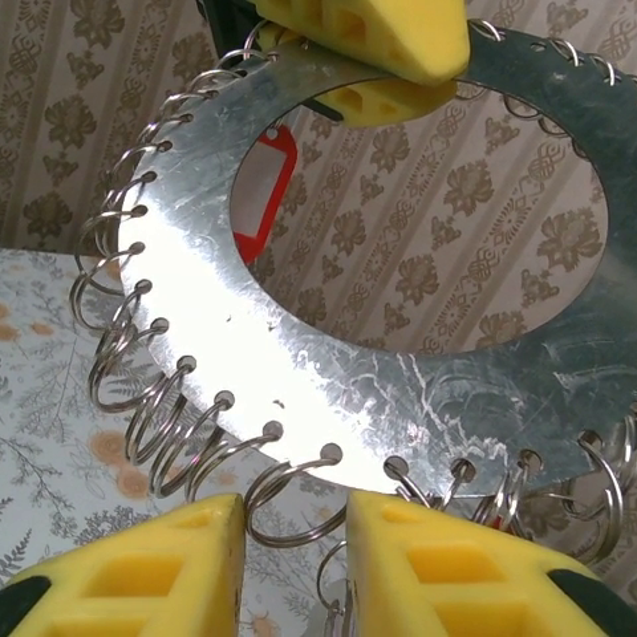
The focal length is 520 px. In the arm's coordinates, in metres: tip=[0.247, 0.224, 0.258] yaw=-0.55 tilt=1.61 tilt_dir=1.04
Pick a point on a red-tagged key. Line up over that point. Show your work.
Red-tagged key: at (264, 186)
Where the gripper would land: (297, 515)
Gap right in the picture ≈ -0.025 m
Gap up in the picture ≈ 0.085 m
Picture right, in the arm's axes = (cos(yaw), sin(yaw)) = (cos(-0.55), sin(-0.55)) = (0.853, -0.523)
Picture up, in the arm's axes = (-sin(yaw), cos(yaw)) = (0.523, 0.853)
Move = gap right × picture right + gap up × picture up = -0.025 × (0.853, -0.523) + 0.085 × (0.523, 0.853) = (0.023, 0.086) m
Target = tip + move = (0.247, 0.224) + (0.023, 0.086) = (0.270, 0.310) m
Length of the move = √(0.023² + 0.086²) = 0.089 m
Lined up to begin with (within 0.02 m)? 0.089 ≥ 0.02, so no
